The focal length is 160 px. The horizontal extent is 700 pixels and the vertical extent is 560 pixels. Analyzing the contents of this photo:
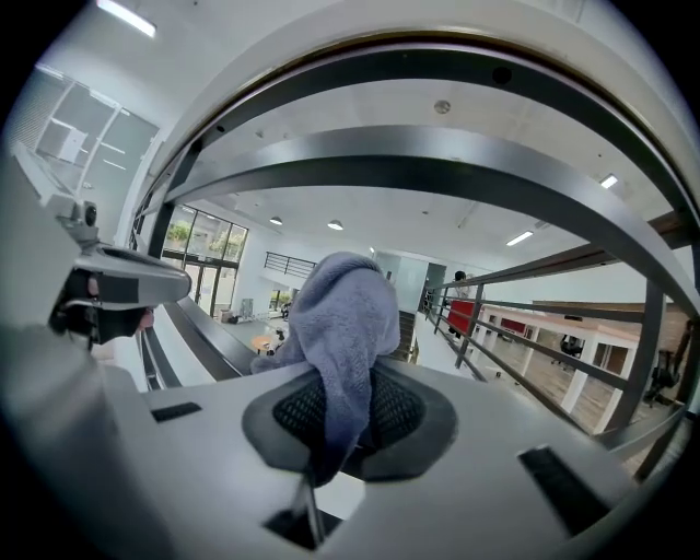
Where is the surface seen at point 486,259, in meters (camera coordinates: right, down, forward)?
(4.954, -0.591, 5.060)

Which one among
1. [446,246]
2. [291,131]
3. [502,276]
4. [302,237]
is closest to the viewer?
[502,276]

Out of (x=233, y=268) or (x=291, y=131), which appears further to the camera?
(x=233, y=268)

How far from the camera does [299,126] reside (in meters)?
2.850

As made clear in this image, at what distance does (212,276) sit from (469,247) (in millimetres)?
10717

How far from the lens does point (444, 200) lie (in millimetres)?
4376

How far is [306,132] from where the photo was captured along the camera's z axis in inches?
119.41

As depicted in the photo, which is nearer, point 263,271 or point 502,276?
point 502,276

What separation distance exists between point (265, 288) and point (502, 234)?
11315 millimetres

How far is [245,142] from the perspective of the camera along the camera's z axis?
10.752 feet

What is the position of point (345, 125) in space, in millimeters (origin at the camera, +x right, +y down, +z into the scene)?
(-115, -3143, 2748)

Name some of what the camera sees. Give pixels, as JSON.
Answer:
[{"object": "cloth", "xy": [343, 318]}]

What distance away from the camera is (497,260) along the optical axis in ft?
16.027

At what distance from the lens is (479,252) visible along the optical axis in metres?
5.176

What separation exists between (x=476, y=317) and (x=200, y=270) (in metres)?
8.733

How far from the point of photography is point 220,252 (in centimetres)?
638.5

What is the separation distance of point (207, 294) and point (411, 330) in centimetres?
853.8

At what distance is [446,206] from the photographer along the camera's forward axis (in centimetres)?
459.4
